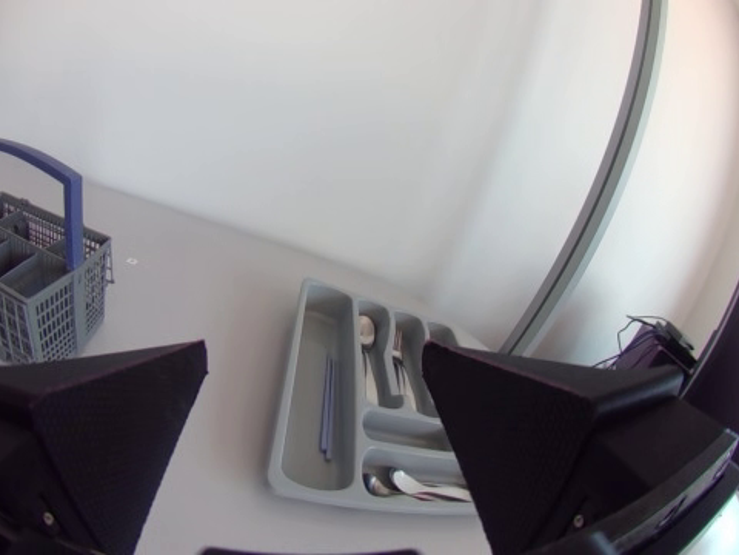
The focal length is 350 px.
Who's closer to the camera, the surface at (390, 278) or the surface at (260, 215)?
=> surface at (260, 215)
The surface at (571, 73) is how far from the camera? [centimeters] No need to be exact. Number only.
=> 68
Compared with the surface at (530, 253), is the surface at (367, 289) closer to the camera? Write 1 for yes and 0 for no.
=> 1
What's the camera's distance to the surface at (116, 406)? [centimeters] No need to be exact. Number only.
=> 5
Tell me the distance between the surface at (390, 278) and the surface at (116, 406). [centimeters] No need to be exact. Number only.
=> 83
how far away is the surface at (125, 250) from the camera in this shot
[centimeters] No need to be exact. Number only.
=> 49
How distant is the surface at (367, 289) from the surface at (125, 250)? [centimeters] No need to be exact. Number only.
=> 50
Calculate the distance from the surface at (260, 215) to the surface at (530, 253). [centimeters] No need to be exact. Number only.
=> 71
